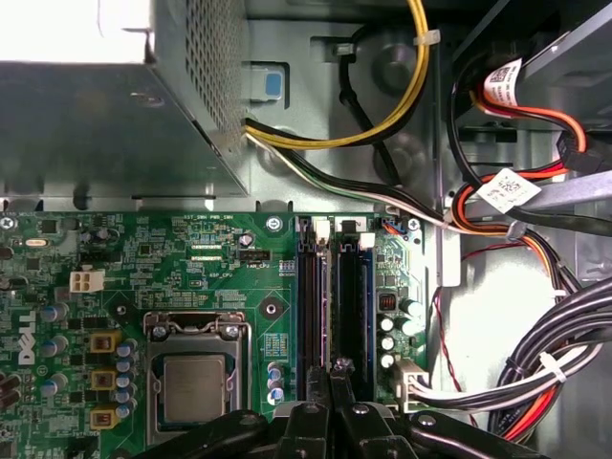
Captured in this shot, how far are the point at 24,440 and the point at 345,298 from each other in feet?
0.57

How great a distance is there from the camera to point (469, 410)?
15.6 centimetres

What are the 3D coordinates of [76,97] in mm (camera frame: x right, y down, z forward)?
(-40, -24, 66)

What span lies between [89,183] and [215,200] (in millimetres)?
60

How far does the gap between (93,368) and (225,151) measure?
0.457 ft

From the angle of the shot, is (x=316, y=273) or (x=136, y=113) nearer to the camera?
(x=136, y=113)

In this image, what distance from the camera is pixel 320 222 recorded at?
0.622 feet

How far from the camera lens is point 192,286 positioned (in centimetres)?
19.2

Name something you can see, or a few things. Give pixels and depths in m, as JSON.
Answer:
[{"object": "processor socket", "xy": [193, 378], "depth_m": 0.186}]

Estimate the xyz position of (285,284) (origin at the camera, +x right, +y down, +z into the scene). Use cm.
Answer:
(-1.0, 2.5, 19.5)

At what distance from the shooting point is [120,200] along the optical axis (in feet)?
0.65

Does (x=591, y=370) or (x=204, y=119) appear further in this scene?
(x=591, y=370)

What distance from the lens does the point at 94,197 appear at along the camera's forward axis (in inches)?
7.81

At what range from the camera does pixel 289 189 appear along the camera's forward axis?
0.677ft

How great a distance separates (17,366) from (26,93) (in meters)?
0.18

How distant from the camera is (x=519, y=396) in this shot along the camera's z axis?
0.482 ft

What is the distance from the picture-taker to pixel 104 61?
5.4 cm

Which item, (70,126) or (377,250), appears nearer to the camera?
(70,126)
